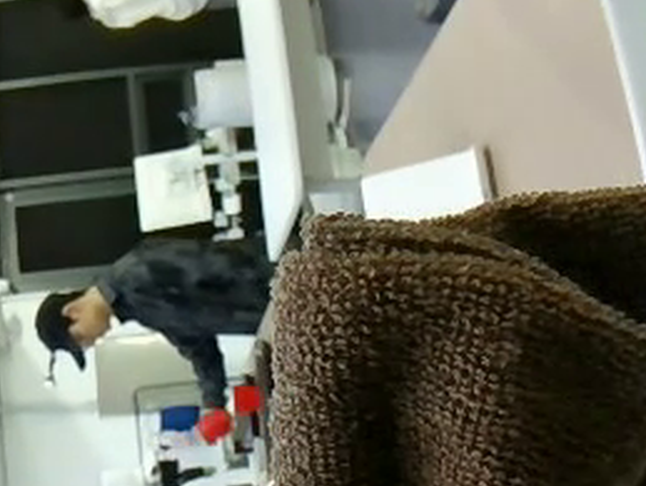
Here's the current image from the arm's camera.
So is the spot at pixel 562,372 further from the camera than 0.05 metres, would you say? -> Yep.
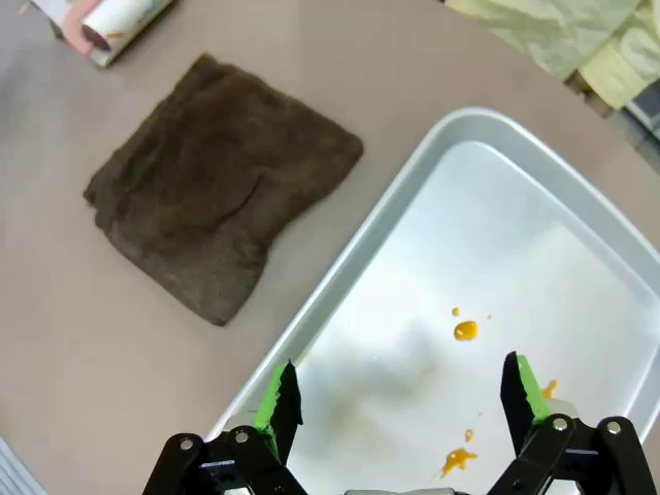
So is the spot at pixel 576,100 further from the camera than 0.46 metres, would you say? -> Nope.
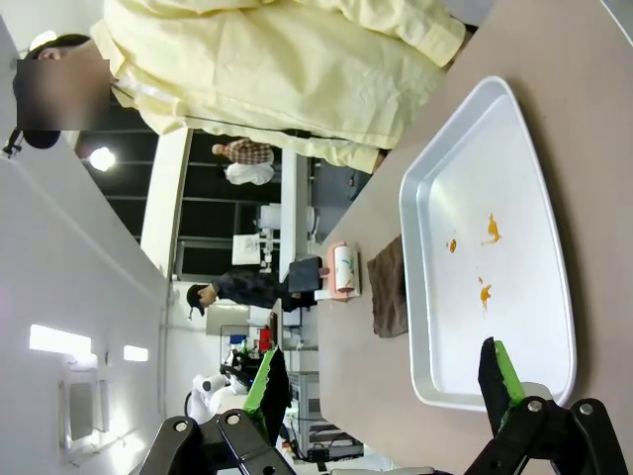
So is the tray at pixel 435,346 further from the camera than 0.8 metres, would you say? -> Nope.
